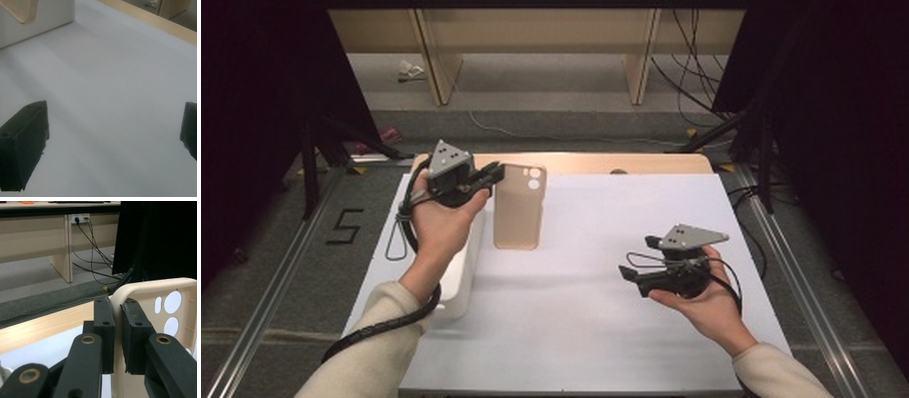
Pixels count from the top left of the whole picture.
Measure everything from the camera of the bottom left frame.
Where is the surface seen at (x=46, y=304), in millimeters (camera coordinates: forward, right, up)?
(1584, -463, -40)

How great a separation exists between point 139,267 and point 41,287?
3.200ft

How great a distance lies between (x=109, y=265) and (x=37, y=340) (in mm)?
1906

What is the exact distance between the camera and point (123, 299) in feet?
0.354

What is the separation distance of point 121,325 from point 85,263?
7.316 feet

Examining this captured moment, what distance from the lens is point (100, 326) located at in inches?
3.12

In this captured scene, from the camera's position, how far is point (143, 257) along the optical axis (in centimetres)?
144.8

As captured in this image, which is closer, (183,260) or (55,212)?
(55,212)

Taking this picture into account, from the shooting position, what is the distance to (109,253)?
7.243ft

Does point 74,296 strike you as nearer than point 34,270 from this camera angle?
Yes

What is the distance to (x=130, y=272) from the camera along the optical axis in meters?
1.562

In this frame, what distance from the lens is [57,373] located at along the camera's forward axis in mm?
67

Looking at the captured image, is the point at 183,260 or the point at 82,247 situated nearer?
the point at 183,260

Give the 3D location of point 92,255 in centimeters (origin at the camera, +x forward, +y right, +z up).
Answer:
(227.2, -7.9, 56.0)

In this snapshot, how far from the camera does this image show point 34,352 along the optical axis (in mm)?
365

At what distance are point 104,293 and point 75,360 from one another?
5.599 ft

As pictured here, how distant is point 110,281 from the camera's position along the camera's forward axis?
1942 mm
